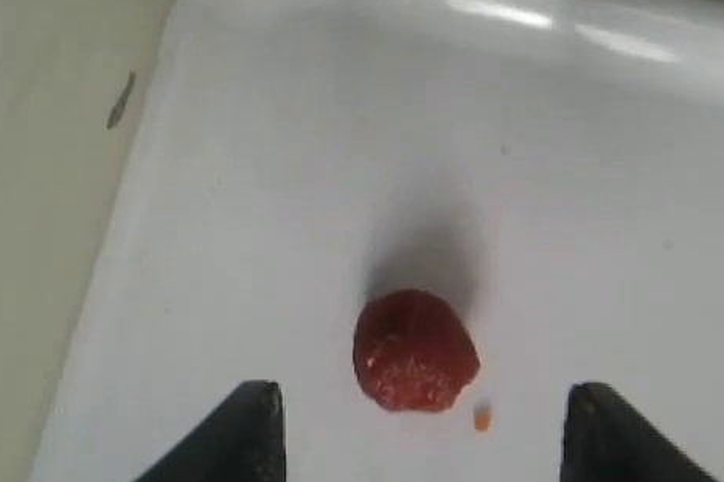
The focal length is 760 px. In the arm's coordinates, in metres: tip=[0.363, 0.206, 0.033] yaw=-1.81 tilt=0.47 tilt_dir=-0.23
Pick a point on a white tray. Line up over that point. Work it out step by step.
White tray: at (659, 192)
Where the gripper would land: (418, 401)
Error right in the picture ~ 0.056 m
Error up in the picture ~ 0.046 m
Picture right, in the arm's axes = (cos(yaw), sin(yaw)) = (cos(-1.81), sin(-1.81)) = (-0.237, -0.972)
Picture up, in the arm's axes = (-sin(yaw), cos(yaw)) = (0.972, -0.237)
Move = error right * picture right + error up * picture up = 0.056 * (-0.237, -0.972) + 0.046 * (0.972, -0.237) = (0.031, -0.065) m
New position = tip + move = (0.363, 0.206) + (0.031, -0.065) = (0.394, 0.141) m
Length of the move = sqrt(0.031**2 + (-0.065)**2) = 0.072 m
Lined up already (within 0.02 m)? 0.072 >= 0.02, so no
